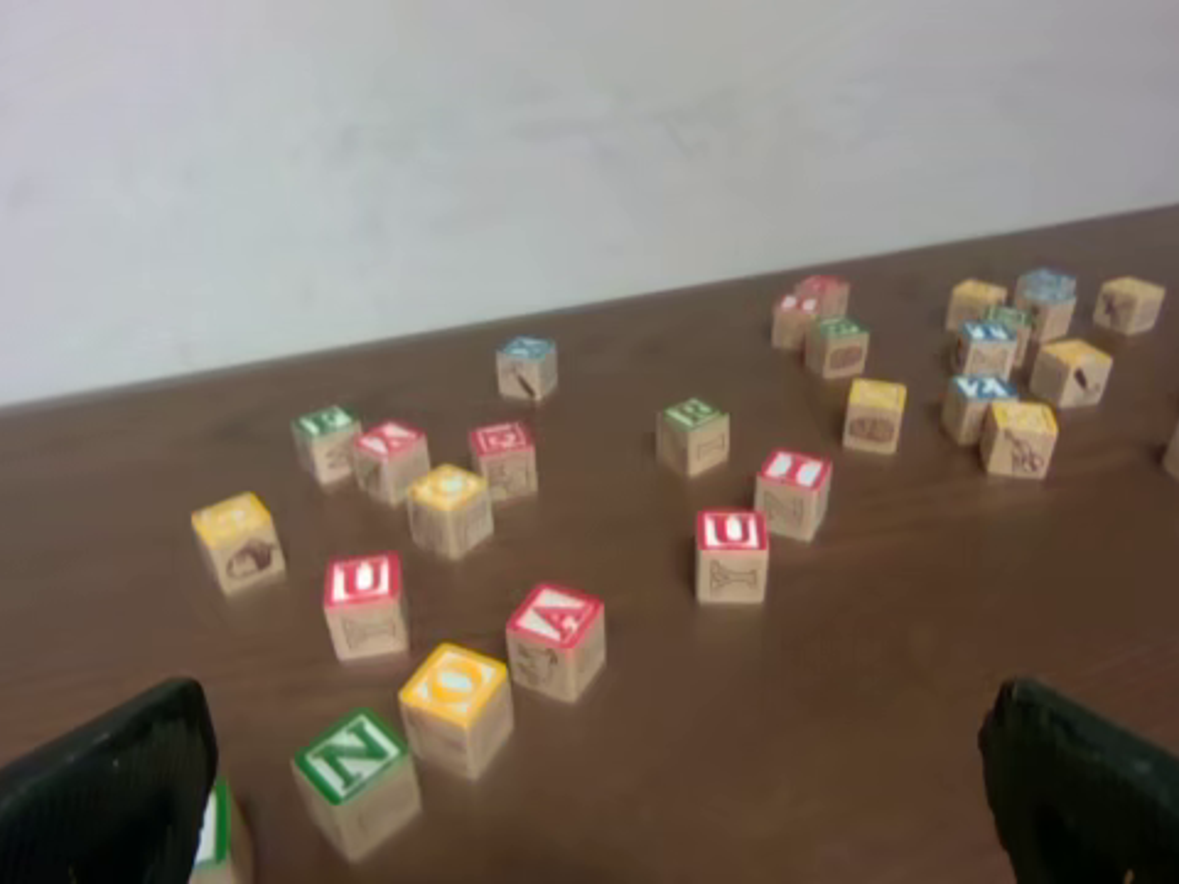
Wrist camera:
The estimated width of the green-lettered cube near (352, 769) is 36 mm.
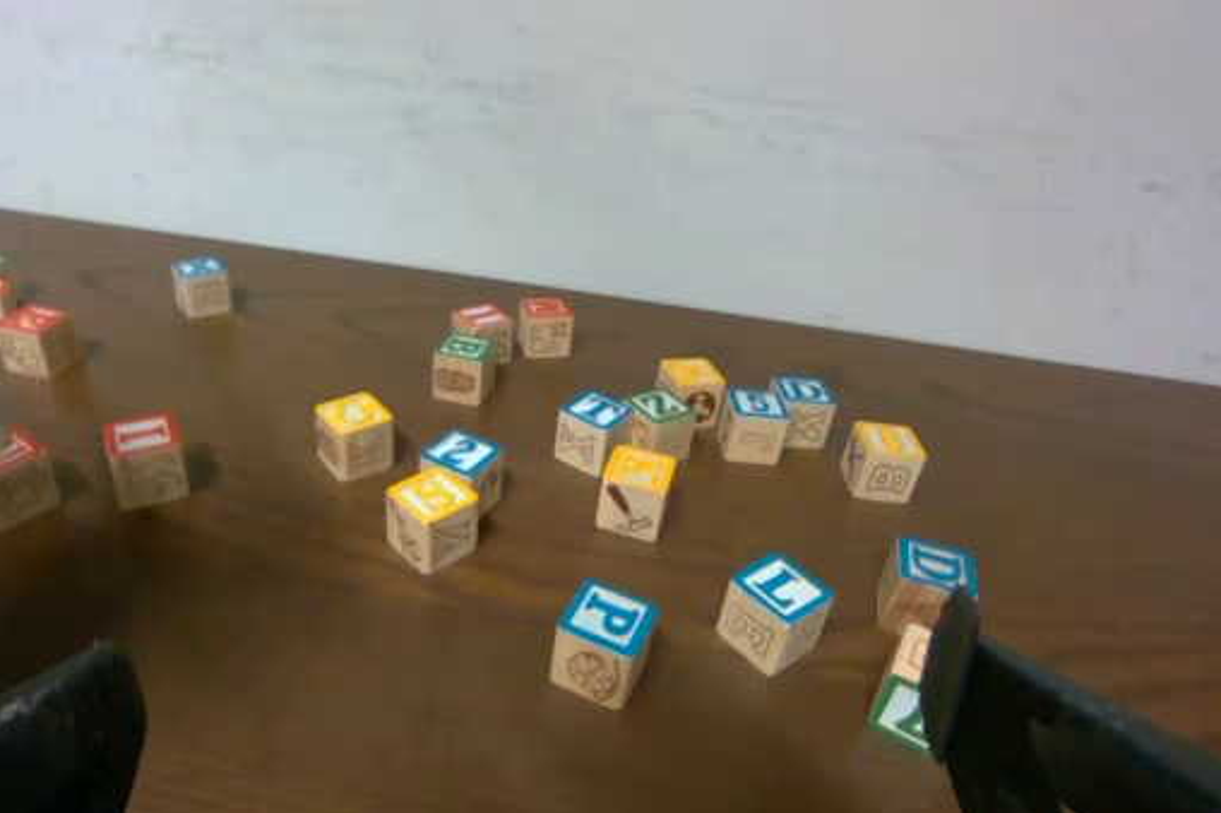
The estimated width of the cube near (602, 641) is 33 mm.
